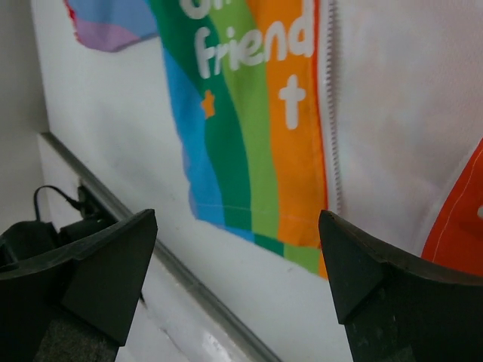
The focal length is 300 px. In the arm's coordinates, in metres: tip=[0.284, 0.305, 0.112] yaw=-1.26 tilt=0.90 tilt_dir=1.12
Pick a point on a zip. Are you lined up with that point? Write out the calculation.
Zip: pixel (330, 113)
Spot straight below the gripper: (316, 182)
Gap right in the image: about 0.005 m
Gap up in the image: about 0.047 m
Image right, in the arm's axes = (cos(yaw), sin(yaw)) = (cos(-1.26), sin(-1.26)) = (0.306, -0.952)
Image up, in the arm's axes = (-sin(yaw), cos(yaw)) = (0.952, 0.306)
Move = gap right * image right + gap up * image up = 0.005 * (0.306, -0.952) + 0.047 * (0.952, 0.306) = (0.046, 0.010) m
Target = tip + move = (0.284, 0.305) + (0.046, 0.010) = (0.330, 0.315) m
Distance to move = sqrt(0.046^2 + 0.010^2) = 0.047 m
Lined up (within 0.02 m)? 0.047 >= 0.02, so no
